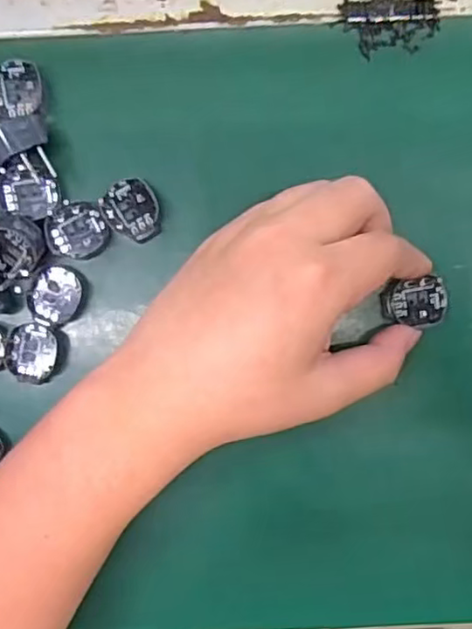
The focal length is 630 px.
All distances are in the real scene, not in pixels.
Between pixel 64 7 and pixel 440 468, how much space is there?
0.939 ft

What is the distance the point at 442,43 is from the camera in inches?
12.14

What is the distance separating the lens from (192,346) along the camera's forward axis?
24.9 cm

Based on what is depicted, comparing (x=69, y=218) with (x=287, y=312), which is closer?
(x=287, y=312)

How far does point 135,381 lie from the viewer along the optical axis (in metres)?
0.254

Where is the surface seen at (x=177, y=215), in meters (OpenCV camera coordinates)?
(-0.028, -0.046, 0.312)

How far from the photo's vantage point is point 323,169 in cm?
31.6

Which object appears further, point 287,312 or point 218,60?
point 218,60

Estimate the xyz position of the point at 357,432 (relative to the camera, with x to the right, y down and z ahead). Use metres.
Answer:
(0.062, 0.061, 0.314)

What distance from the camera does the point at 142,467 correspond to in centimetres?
24.9

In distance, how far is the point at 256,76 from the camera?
310mm

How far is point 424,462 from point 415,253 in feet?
0.356

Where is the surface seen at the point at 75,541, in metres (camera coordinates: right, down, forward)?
(-0.064, 0.091, 0.244)

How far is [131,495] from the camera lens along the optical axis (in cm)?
25.4

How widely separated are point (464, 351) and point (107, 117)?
0.671 feet

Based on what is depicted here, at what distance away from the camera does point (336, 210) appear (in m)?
0.255

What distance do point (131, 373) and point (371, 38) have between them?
19.1 centimetres

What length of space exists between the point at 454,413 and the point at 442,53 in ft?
0.558

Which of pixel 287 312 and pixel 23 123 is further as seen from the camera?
pixel 23 123

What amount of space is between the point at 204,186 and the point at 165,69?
2.16 inches

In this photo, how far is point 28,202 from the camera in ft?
0.994
